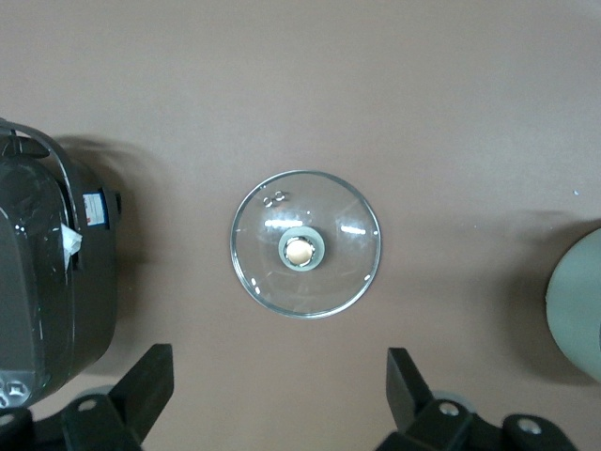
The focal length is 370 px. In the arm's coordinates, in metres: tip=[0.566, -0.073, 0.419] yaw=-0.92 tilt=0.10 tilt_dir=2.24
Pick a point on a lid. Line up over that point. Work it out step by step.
Lid: at (305, 243)
Going straight down, the gripper lands at: (322, 247)
Offset right in the picture ≈ -0.024 m
Offset up in the picture ≈ 0.008 m
Picture right, in the arm's axes = (cos(yaw), sin(yaw)) = (cos(-0.92), sin(-0.92)) = (0.606, -0.796)
Picture up, in the arm's axes = (-sin(yaw), cos(yaw)) = (0.796, 0.606)
Move = offset right × picture right + offset up × picture up = -0.024 × (0.606, -0.796) + 0.008 × (0.796, 0.606) = (-0.008, 0.024) m
New position = tip + move = (0.566, -0.073) + (-0.008, 0.024) = (0.558, -0.049) m
Length of the move = √((-0.008)² + 0.024²) = 0.025 m
Already lined up (within 0.02 m)? 0.025 ≥ 0.02, so no
